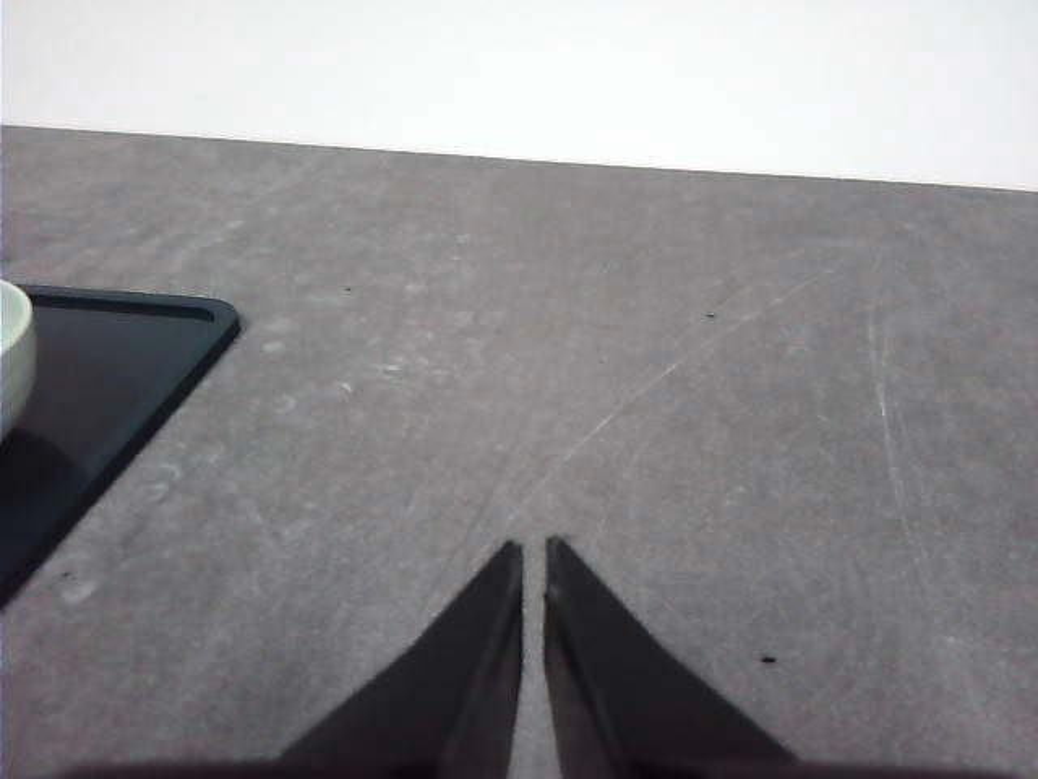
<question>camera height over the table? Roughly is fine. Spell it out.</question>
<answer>twenty-one centimetres</answer>
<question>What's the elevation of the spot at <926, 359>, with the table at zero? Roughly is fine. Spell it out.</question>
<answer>zero centimetres</answer>
